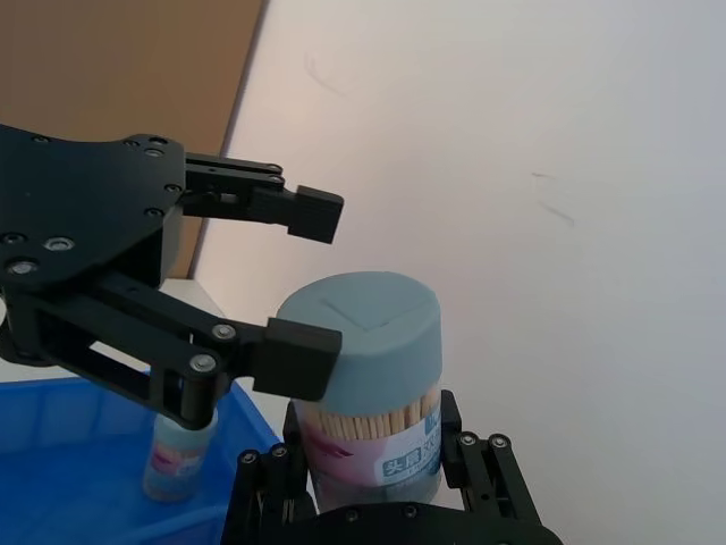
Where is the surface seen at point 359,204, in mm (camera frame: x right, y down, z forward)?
(-2, -80, 526)

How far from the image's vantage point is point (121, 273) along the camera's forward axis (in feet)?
0.355

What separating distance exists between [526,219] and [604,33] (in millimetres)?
152

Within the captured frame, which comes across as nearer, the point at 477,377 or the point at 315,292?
the point at 315,292

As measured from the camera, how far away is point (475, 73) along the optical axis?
0.424 meters

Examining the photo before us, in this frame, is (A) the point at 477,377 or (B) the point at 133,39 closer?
(A) the point at 477,377

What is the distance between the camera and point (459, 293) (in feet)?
1.381

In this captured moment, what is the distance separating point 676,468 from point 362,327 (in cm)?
29.7

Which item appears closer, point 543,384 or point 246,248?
point 543,384

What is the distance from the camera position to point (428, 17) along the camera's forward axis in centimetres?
46.9

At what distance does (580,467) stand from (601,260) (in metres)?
0.157

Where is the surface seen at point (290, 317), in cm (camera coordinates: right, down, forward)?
(-1.9, 1.2, 12.2)

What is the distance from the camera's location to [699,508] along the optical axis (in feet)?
0.931

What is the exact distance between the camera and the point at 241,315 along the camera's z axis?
0.698 meters

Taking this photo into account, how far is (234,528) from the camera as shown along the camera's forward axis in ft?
0.376

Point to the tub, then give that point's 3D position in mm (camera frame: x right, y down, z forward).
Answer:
[364,340], at (1, 16, 110)

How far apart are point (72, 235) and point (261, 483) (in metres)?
0.085

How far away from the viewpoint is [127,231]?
11.2 centimetres
